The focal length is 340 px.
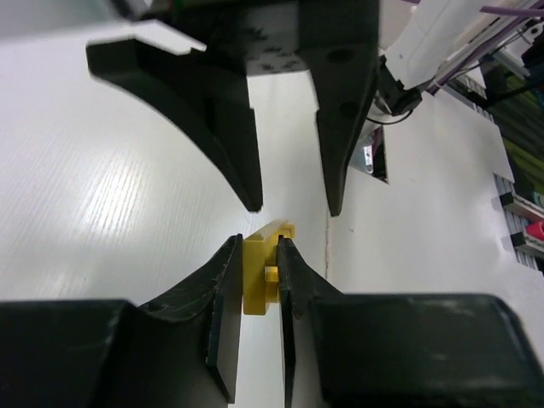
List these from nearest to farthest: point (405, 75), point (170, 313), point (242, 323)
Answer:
1. point (170, 313)
2. point (242, 323)
3. point (405, 75)

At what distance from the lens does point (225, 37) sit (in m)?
0.124

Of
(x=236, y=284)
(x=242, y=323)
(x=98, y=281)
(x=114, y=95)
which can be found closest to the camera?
(x=236, y=284)

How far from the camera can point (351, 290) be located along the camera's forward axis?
46.5cm

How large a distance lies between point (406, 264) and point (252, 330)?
0.966 ft

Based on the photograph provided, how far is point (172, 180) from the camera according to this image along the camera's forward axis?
0.405 m

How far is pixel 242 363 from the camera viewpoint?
359mm

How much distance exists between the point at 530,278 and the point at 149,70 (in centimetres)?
88.0

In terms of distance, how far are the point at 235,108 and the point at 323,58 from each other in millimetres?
75

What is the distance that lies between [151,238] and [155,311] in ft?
1.029

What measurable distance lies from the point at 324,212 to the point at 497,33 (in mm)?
556

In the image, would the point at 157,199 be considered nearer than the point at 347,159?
No

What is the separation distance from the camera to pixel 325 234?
1.606 ft

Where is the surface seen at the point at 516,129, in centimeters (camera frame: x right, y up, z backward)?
(228.8, 70.0, -307.7)

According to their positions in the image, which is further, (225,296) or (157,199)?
(157,199)

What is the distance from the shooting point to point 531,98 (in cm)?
356.9

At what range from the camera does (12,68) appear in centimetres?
36.6

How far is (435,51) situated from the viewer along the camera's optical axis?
40.3cm

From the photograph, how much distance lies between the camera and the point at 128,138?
39.9 cm

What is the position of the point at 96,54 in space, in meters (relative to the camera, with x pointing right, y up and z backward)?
(-0.058, 0.049, -0.110)

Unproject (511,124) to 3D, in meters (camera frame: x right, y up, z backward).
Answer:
(2.248, 0.748, -3.078)

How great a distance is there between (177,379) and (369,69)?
0.103 meters

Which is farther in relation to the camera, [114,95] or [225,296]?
[114,95]
